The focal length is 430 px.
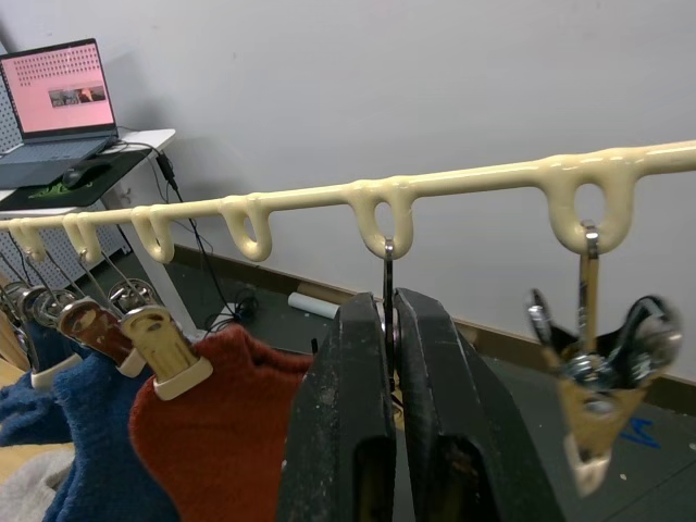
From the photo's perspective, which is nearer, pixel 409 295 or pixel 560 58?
pixel 409 295

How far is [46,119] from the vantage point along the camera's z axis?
3.474 ft

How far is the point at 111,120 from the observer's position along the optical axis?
39.98 inches

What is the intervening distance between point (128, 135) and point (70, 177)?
22.5cm

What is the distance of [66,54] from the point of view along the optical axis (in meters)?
0.988

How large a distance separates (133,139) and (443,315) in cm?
111.5

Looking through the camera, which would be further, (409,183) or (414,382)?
(409,183)

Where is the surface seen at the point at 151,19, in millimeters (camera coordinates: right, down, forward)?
(-451, -548, 955)

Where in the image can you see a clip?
(387, 285)

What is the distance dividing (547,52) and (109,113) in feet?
3.135

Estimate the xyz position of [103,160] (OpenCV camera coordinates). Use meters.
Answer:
(-0.539, -0.217, 0.923)

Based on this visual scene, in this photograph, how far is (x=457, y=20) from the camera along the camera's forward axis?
0.683 metres

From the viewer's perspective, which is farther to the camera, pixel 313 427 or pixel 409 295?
pixel 409 295

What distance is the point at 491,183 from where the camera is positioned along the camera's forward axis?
0.322 feet

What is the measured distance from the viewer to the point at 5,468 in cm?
34.4

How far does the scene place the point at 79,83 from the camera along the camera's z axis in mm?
1003

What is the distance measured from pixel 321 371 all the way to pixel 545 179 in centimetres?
6.5

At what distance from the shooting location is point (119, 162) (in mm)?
919
